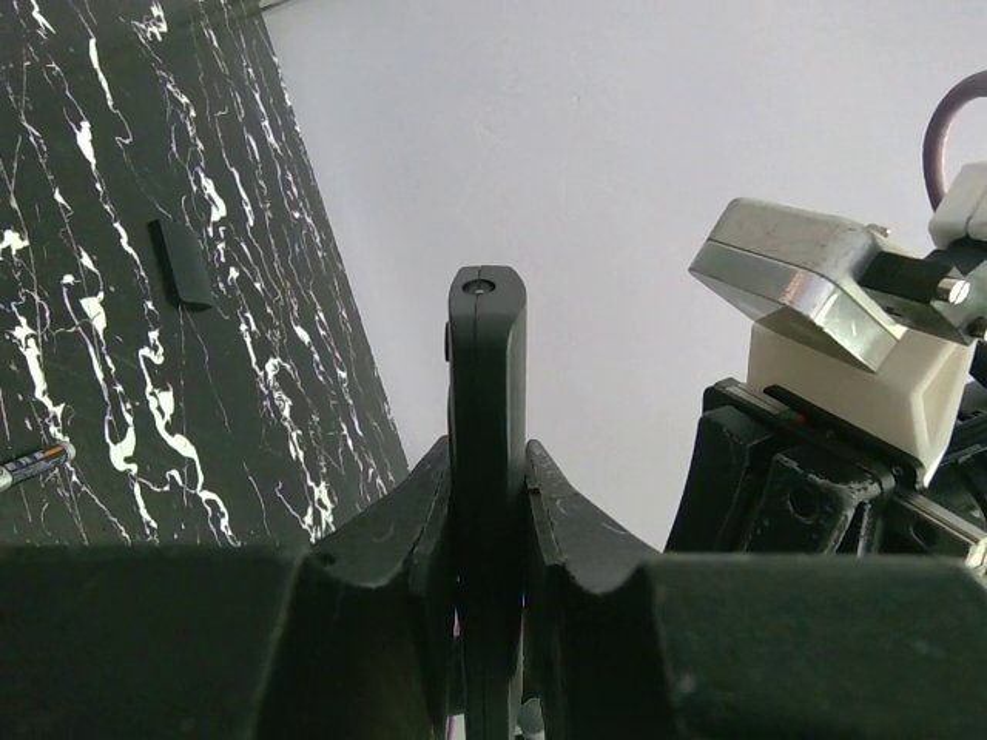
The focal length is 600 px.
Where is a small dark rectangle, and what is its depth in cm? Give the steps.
Pixel: (176, 242)
Edge pixels: (169, 219), (197, 308)
Apparent size = sqrt((197 - 169)**2 + (308 - 219)**2) = 93 px
Real size ~ 6.2 cm
Depth = focal length * real size / apparent size = 600 * 6.2 / 93 = 40.0 cm
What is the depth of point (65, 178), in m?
0.319
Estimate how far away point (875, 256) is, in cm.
13.1
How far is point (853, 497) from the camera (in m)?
0.140
